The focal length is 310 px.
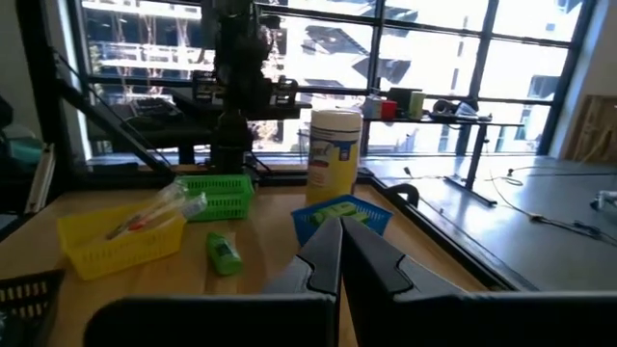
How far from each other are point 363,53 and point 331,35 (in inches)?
17.11

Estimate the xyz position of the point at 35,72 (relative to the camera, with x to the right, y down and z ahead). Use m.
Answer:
(-0.536, -0.193, 0.592)

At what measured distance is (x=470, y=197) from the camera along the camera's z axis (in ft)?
9.973

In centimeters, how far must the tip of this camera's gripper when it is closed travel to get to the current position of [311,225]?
39.9

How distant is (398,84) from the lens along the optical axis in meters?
3.787

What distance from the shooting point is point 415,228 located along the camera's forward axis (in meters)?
0.619

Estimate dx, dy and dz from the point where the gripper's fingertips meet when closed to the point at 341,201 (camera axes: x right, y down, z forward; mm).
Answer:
(43, 37, 498)

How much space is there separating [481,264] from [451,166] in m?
3.669

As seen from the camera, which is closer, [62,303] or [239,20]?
[62,303]

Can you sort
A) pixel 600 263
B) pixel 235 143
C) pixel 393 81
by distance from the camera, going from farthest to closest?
pixel 393 81 > pixel 600 263 > pixel 235 143

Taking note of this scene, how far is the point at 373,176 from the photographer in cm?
85.6

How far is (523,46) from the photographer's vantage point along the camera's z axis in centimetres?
397.4

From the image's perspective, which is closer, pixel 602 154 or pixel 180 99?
pixel 180 99

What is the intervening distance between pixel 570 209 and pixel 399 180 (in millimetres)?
1532

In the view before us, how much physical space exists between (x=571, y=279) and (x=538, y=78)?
334.5 centimetres

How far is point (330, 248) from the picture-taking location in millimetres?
78

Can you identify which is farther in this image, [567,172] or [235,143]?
[567,172]

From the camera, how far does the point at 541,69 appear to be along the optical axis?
411.6 centimetres

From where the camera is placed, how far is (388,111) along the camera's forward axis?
2.418 meters

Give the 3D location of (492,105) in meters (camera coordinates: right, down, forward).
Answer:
(2.381, -0.904, 4.144)

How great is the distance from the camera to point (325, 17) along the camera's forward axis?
3396 mm

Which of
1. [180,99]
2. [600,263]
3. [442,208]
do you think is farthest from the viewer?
[442,208]

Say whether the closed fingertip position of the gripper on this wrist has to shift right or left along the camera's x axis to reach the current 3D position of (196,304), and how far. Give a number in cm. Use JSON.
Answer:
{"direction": "left", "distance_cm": 2.4}

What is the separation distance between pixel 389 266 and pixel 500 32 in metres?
4.770

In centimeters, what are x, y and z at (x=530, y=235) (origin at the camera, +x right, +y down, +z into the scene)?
(163.4, 47.2, 233.1)

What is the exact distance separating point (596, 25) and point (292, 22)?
3.784m

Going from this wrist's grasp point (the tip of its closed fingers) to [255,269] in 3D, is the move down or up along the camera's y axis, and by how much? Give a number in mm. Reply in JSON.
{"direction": "down", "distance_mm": 124}
